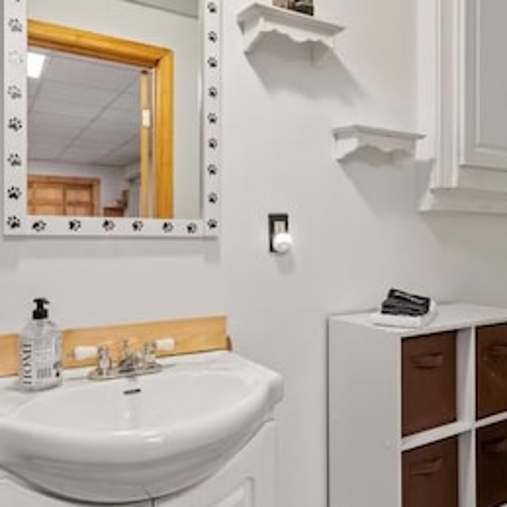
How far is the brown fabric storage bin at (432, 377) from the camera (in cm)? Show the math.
Opposite edges: (428, 334), (429, 429)
Physical span ≈ 27.5 cm
Span in the image = √((429 − 428)² + (429 − 334)²) = 95 px
Focal length ≈ 510 px
Distance = focal length × physical span ÷ span in the image = 510 × 27.5 ÷ 95 = 147.6 cm
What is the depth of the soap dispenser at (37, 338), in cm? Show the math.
Opposite edges: (41, 297), (39, 390)
Physical span ≈ 20.4 cm
Span in the image = √((41 − 39)² + (390 − 297)²) = 93 px
Distance = focal length × physical span ÷ span in the image = 510 × 20.4 ÷ 93 = 111.9 cm
